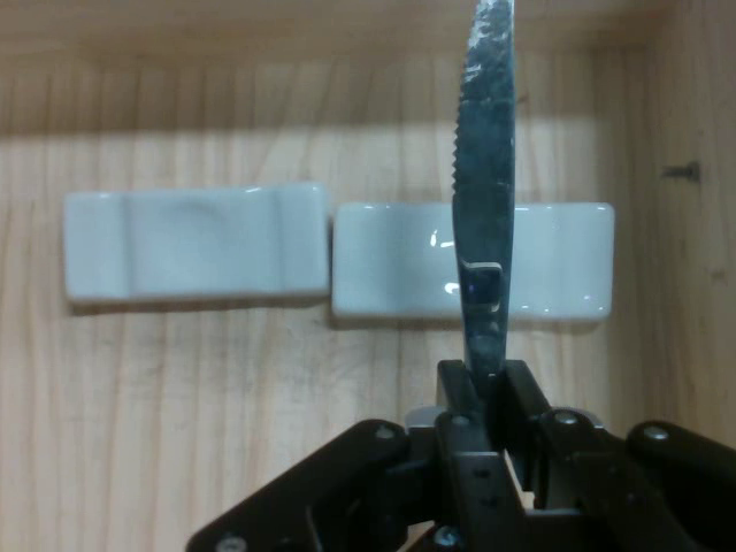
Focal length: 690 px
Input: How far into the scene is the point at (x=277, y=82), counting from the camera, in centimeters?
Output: Approximately 30.5 centimeters.
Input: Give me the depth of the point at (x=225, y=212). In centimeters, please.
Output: The depth is 27.7 centimeters.
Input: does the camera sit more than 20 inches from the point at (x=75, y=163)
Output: no
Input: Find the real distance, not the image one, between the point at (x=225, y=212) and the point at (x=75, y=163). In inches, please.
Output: I'd say 3.2 inches.
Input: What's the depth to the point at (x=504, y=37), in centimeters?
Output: About 15.9 centimeters from the camera.
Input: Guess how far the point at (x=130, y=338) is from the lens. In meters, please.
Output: 0.292 meters.
